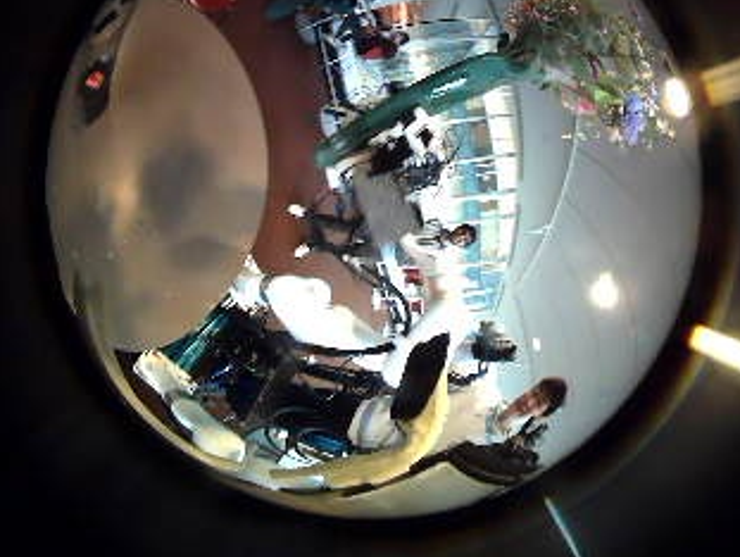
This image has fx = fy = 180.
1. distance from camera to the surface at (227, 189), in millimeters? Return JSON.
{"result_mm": 384}
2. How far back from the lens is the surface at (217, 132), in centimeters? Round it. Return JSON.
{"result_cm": 28}
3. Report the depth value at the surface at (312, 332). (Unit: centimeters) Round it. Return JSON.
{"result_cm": 44}
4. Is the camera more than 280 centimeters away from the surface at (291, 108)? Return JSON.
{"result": false}
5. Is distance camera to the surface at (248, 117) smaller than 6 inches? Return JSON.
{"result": false}
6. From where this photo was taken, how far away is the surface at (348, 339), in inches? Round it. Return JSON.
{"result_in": 17}
